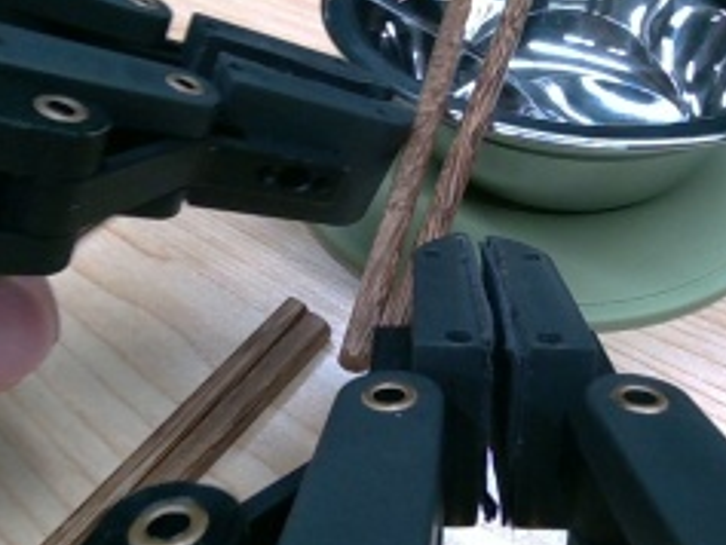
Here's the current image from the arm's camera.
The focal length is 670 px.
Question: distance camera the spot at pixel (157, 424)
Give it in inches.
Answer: It's roughly 6.1 inches from the lens.

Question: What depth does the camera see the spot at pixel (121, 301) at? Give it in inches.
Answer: 7.2 inches or so.

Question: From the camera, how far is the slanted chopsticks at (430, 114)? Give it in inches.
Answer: Close to 5.1 inches.

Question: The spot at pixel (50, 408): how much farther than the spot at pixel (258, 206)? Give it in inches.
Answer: 1.8 inches more distance.

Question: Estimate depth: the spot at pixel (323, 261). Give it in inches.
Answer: I'd say 7.3 inches.

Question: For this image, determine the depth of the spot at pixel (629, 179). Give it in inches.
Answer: Maybe 6.4 inches.

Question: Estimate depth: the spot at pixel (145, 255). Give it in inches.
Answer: Close to 7.6 inches.

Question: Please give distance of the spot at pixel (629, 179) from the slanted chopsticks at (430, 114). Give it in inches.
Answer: roughly 2.5 inches

